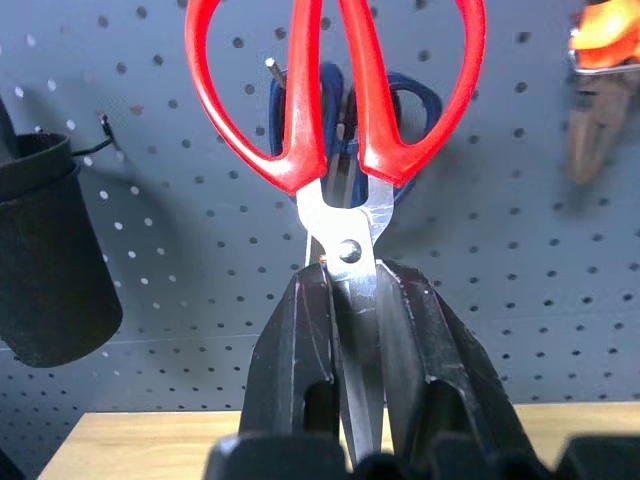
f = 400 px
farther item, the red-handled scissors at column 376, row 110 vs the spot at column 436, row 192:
The spot at column 436, row 192
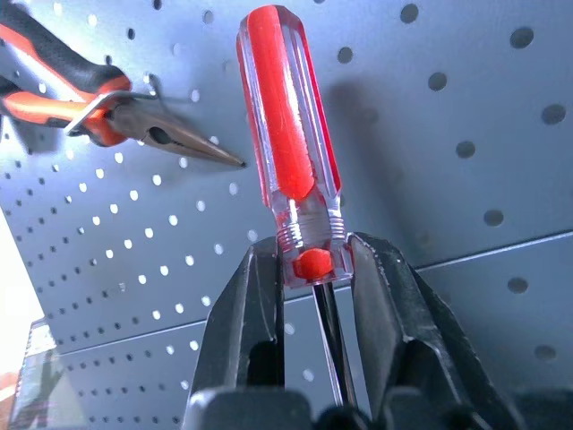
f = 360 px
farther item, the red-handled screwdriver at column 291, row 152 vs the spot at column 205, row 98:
The spot at column 205, row 98
